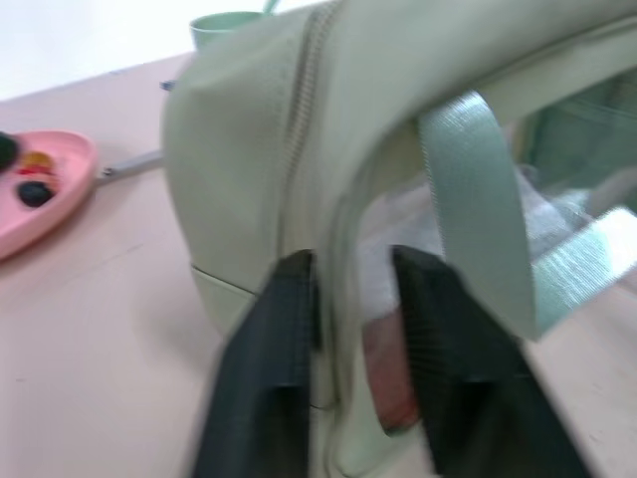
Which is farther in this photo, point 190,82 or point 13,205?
point 13,205

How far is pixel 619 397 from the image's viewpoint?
19.5cm

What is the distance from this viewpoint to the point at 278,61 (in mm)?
109

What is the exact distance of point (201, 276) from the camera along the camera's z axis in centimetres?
16.8

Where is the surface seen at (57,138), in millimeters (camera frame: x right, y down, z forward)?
(-231, -89, 342)

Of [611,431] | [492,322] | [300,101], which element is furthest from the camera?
[611,431]

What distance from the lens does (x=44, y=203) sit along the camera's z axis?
0.299 m

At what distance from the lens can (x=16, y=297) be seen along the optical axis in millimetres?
255

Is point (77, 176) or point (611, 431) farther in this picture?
point (77, 176)

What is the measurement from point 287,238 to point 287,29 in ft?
0.200

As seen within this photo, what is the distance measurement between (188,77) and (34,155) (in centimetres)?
28.6

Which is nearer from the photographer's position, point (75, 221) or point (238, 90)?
point (238, 90)

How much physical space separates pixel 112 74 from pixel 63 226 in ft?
1.295

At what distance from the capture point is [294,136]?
0.110m

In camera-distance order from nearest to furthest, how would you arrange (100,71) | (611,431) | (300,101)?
(300,101)
(611,431)
(100,71)

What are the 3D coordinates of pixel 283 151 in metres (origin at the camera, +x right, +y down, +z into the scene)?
(-0.010, -0.025, 0.113)

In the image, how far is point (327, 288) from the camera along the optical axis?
0.090m

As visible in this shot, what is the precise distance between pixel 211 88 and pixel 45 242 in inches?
9.64

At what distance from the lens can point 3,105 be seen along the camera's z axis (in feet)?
1.660

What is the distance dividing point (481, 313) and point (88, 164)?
0.342 metres

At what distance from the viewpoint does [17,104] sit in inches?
20.02

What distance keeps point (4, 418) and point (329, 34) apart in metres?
0.234

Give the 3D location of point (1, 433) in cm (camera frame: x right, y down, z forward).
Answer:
(-15.4, 9.4, 18.8)
